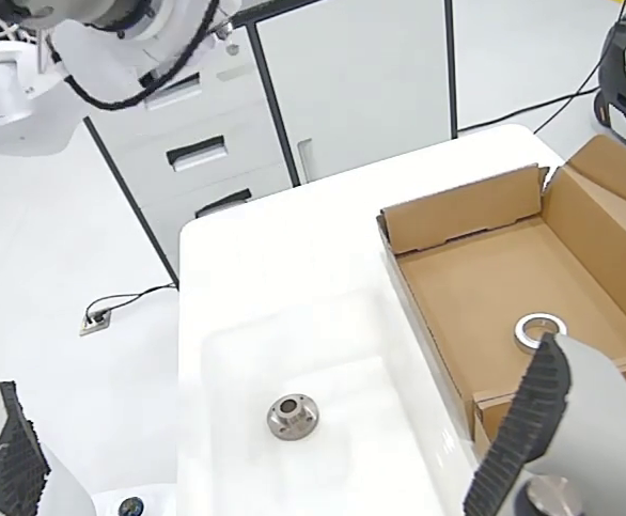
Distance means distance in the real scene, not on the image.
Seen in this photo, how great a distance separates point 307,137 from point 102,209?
1727 millimetres

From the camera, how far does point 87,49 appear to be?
1.246ft

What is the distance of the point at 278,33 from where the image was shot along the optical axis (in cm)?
100.9

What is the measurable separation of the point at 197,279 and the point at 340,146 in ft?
1.745

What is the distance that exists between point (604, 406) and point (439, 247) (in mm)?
628

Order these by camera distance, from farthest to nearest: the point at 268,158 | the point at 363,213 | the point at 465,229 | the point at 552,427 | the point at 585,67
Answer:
the point at 585,67 > the point at 268,158 > the point at 363,213 > the point at 465,229 > the point at 552,427

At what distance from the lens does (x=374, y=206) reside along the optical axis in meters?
0.799

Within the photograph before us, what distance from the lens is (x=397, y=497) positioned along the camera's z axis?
440 mm

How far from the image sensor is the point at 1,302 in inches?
85.33

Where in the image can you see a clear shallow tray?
[225, 505]

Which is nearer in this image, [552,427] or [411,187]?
[552,427]

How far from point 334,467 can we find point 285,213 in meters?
0.468

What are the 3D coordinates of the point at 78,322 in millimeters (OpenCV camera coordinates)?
(-904, 237, 1907)

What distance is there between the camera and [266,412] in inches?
21.70

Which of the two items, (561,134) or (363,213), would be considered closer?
(363,213)

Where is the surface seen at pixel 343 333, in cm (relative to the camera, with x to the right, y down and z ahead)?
(3.1, 9.0, 61.5)

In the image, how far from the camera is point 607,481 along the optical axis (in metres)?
0.077

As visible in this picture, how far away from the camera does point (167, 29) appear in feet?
1.206
